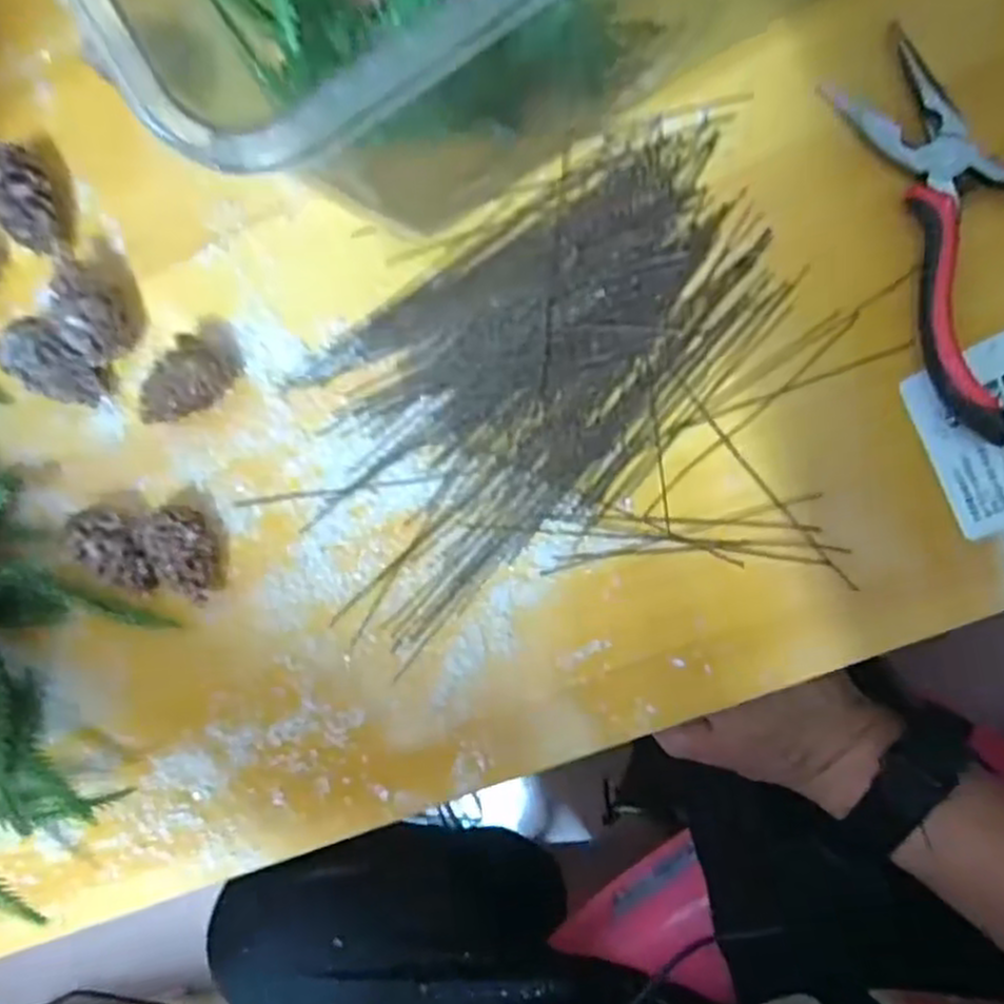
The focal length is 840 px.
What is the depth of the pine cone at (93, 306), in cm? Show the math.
Opposite edges: (97, 262), (97, 361)
Physical size ≈ 3.5 cm
Size in pixels = 361 - 262 = 99 px
Depth = focal length · physical size / size in pixels = 840 · 3.5 / 99 = 29.7 cm
